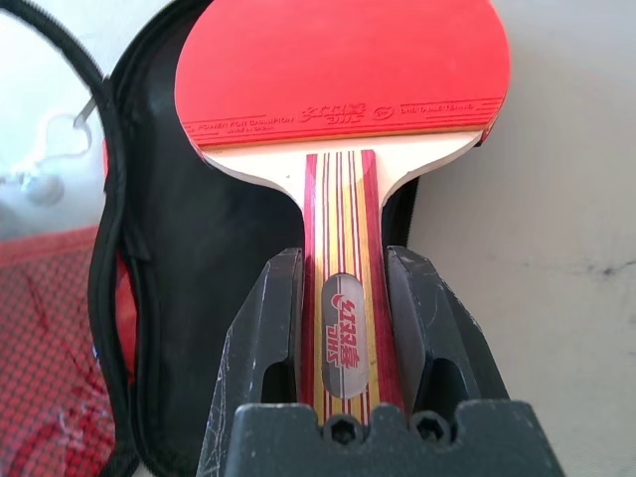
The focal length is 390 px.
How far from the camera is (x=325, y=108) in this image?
138 mm

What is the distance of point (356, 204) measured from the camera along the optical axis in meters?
0.121

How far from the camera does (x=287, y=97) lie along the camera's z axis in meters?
0.141

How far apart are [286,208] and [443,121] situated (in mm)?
81

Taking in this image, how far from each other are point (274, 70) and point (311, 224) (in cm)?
6.4

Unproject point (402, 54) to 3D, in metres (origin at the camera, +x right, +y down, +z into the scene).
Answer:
(0.033, -0.066, 0.140)

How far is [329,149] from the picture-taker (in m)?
0.135

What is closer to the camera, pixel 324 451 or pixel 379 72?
pixel 324 451

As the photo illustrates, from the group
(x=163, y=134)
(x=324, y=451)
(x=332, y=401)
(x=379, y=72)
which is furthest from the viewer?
(x=163, y=134)

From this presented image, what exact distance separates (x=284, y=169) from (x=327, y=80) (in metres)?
0.037

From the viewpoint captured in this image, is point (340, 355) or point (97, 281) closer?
point (340, 355)

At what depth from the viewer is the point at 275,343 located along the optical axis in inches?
3.13

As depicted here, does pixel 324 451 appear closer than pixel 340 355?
Yes

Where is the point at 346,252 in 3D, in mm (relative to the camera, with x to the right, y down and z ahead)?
(10, 4, 115)

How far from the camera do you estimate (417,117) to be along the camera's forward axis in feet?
0.437

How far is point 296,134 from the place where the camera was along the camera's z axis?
0.449 ft

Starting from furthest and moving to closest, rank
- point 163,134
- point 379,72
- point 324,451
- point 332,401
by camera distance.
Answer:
point 163,134 → point 379,72 → point 332,401 → point 324,451

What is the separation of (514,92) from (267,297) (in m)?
0.178

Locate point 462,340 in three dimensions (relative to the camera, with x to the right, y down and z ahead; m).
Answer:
(0.030, 0.021, 0.079)

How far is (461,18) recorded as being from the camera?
142mm

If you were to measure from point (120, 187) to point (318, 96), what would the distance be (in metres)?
0.106

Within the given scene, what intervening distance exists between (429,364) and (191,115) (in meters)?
0.118

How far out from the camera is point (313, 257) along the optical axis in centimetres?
11.6
